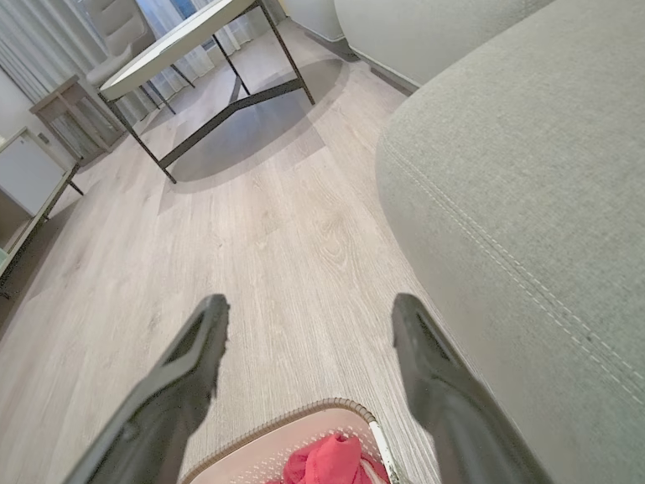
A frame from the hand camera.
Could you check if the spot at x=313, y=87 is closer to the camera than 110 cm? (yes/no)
No
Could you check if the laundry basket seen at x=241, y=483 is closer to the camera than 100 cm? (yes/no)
Yes
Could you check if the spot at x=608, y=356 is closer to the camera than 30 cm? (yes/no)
Yes
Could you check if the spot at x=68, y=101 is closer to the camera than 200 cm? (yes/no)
No
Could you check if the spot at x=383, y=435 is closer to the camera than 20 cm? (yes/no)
No
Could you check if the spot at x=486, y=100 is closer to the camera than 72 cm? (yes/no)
Yes
